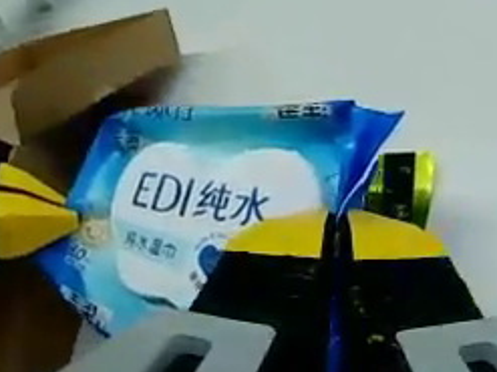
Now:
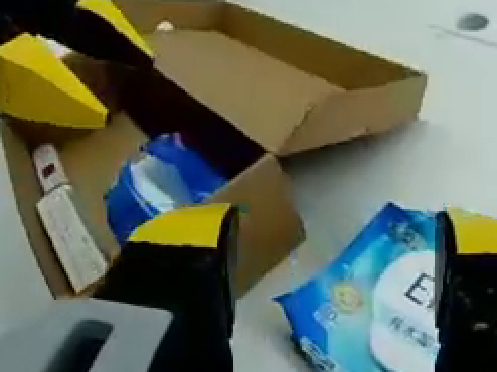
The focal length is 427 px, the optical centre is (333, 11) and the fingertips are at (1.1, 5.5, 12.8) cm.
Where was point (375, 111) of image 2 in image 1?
[112, 64]
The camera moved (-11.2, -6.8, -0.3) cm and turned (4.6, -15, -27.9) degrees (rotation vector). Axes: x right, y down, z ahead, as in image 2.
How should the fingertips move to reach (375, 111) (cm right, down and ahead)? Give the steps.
Same point in image 1: (112, 64)
Lens distortion: too large to triangulate
Depth by eye ≈ 28.5 cm
Right of the camera ≈ 2.9 cm
Down from the camera ≈ 6.8 cm
Offset = (right, down, depth) - fingertips = (2.9, 6.8, 28.5) - (1.1, 5.5, 12.8) = (1.8, 1.3, 15.7) cm
Is that point where the fingertips would close? no
